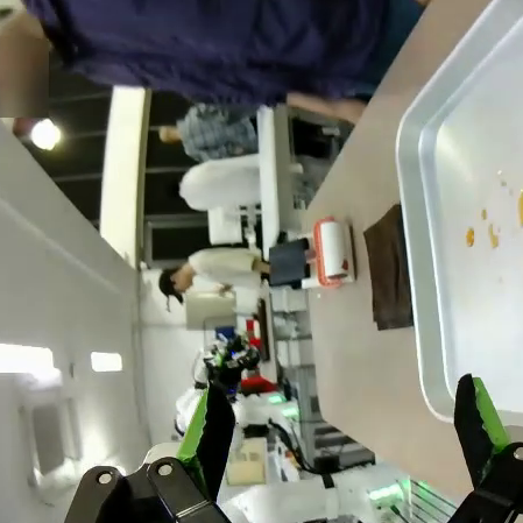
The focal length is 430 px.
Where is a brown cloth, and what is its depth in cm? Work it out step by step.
Position in the image: (390, 303)
Endpoints: (382, 216), (395, 327)
Span in pixels = √((395 − 382)² + (327 − 216)²) = 112 px
Real span ≈ 16.9 cm
Distance = focal length × real span ÷ span in pixels = 430 × 16.9 ÷ 112 = 64.9 cm
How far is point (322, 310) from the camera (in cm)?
111.0
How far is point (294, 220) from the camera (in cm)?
215.5
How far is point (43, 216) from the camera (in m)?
2.92
